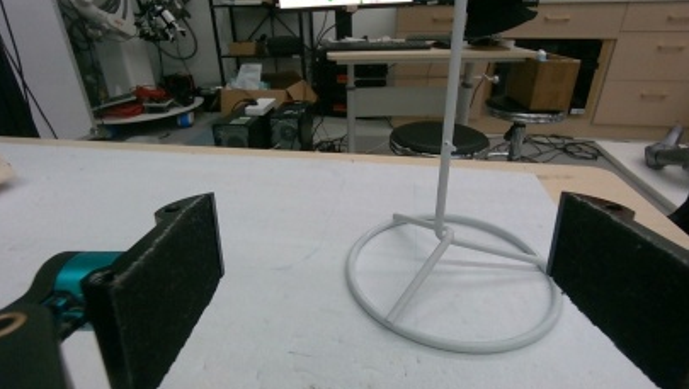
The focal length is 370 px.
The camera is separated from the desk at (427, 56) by 4.5 feet.
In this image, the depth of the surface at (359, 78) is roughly 9.2 feet.
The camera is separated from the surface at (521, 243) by 0.9 feet.
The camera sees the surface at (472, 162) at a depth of 1.5 feet.
